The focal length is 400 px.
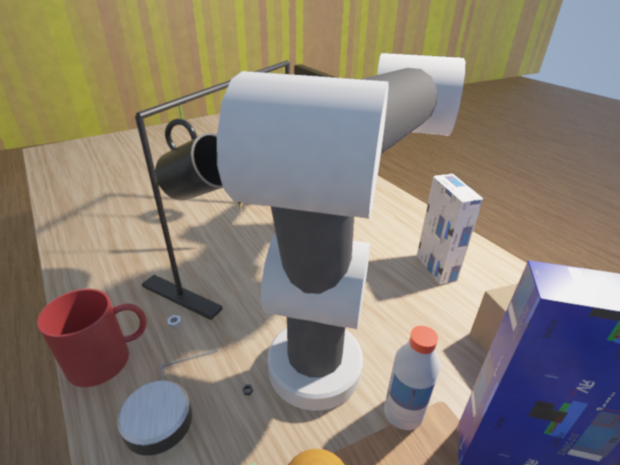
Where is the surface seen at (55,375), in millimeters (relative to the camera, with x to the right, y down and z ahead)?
(-823, 463, 1280)

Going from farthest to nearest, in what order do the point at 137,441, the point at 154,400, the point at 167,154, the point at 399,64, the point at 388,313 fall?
the point at 388,313 → the point at 167,154 → the point at 399,64 → the point at 154,400 → the point at 137,441

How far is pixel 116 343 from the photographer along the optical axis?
553 mm

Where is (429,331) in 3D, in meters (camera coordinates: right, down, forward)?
(0.135, 0.111, 0.448)

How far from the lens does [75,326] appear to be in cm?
58.1

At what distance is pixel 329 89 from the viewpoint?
276mm

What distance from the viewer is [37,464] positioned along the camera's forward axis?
1.056m

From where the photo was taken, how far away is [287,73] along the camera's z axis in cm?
77.8

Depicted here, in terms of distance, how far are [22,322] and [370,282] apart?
1.400 m

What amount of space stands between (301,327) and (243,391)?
144 millimetres

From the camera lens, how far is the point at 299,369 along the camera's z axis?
52.9cm

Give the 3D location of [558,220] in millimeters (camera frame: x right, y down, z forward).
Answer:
(1303, -64, 2097)

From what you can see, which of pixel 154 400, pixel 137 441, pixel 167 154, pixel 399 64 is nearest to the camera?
pixel 137 441

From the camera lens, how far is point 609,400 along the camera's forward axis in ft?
1.168

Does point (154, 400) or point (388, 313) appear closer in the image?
point (154, 400)

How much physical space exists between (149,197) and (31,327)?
88.3cm

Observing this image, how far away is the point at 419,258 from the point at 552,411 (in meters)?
0.432

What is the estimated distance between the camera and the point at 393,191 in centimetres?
102.6

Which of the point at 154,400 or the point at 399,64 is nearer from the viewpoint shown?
the point at 154,400

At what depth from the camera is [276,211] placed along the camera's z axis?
34.6 cm

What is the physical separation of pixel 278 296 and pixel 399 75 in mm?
281

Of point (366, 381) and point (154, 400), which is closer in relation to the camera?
point (154, 400)

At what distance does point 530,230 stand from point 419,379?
6.106 ft
